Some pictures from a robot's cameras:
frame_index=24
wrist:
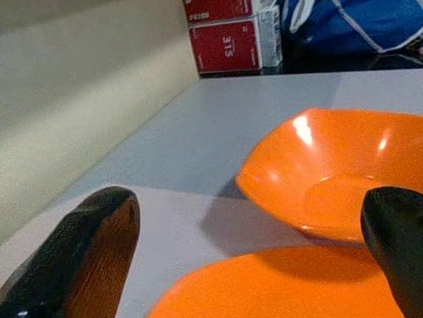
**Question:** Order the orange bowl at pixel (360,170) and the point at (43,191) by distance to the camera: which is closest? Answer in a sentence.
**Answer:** Measured from the camera, the closer of the orange bowl at pixel (360,170) and the point at (43,191) is the orange bowl at pixel (360,170).

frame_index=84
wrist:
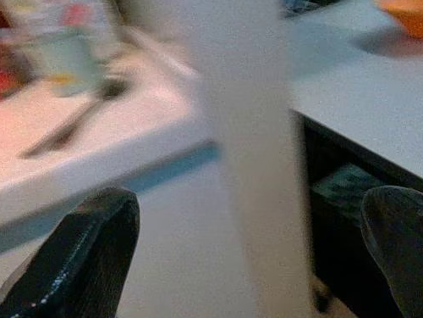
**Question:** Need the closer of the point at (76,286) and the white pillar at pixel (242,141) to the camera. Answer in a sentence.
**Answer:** Weighing the point at (76,286) against the white pillar at pixel (242,141) for camera distance, the nearer is the point at (76,286).

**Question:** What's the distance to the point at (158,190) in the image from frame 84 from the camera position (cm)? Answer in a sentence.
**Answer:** The distance from the camera to the point at (158,190) in the image from frame 84 is 37.6 cm.

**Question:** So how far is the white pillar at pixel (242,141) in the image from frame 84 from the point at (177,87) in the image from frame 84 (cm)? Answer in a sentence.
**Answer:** The distance of the white pillar at pixel (242,141) in the image from frame 84 from the point at (177,87) in the image from frame 84 is about 9.4 cm.

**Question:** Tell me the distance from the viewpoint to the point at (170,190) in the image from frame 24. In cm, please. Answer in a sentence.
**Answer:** In camera coordinates, the point at (170,190) in the image from frame 24 has a depth of 38.2 cm.

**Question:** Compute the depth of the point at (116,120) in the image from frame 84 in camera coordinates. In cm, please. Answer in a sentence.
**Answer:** The distance from the camera to the point at (116,120) in the image from frame 84 is 37.4 cm.

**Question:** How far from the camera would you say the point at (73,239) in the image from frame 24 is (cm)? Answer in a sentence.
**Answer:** Relative to the camera, the point at (73,239) in the image from frame 24 sits at a depth of 6.9 cm.

